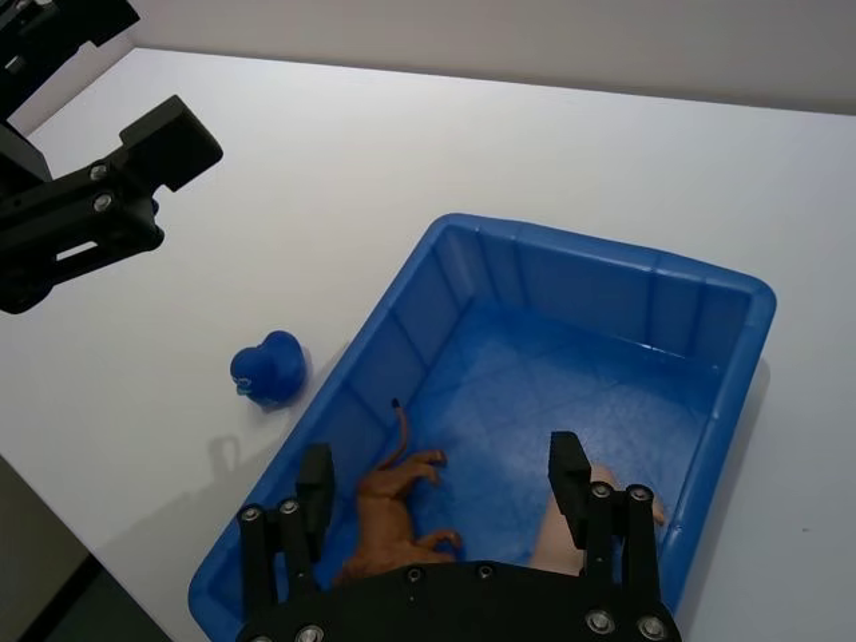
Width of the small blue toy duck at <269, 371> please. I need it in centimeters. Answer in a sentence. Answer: Width-wise, the small blue toy duck at <269, 371> comes in at 4.7 centimeters.
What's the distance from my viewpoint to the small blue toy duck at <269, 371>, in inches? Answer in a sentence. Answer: The small blue toy duck at <269, 371> appears at a camera distance of 13.4 inches.
